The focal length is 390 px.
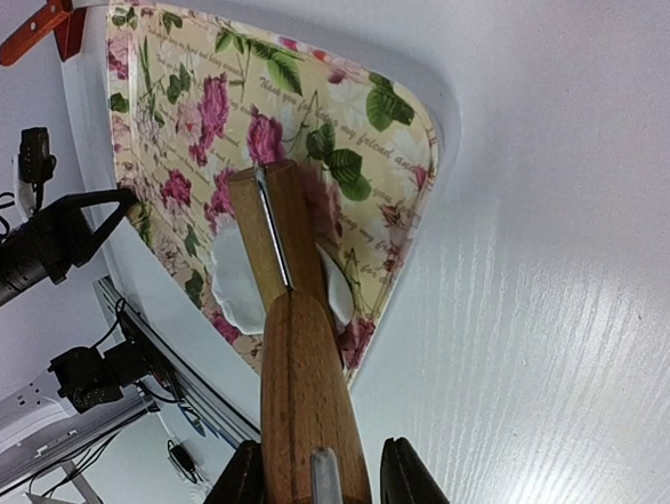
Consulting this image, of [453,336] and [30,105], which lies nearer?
[453,336]

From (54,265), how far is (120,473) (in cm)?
91.2

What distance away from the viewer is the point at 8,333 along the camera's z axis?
54.4 centimetres

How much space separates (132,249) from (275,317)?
0.364m

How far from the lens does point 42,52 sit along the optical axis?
1.457ft

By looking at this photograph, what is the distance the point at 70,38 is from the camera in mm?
311

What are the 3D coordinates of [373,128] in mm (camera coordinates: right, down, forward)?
(13, -43, 131)

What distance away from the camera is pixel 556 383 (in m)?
0.121

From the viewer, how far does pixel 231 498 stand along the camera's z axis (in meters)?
0.062

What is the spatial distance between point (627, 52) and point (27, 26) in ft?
1.494

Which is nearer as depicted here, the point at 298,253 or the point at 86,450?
the point at 298,253

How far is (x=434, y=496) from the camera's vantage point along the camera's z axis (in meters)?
0.065

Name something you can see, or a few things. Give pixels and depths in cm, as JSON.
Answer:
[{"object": "dough", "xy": [234, 293], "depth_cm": 18.9}, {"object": "rolling pin", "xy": [300, 376], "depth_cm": 10.6}]

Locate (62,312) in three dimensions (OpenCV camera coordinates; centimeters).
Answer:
(-52.1, 11.4, 62.3)

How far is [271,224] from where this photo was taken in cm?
14.4

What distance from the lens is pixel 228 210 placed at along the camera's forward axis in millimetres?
222

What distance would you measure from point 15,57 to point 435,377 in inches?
18.54

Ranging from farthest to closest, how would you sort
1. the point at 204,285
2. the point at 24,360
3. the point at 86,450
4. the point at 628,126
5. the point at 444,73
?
1. the point at 86,450
2. the point at 24,360
3. the point at 204,285
4. the point at 444,73
5. the point at 628,126
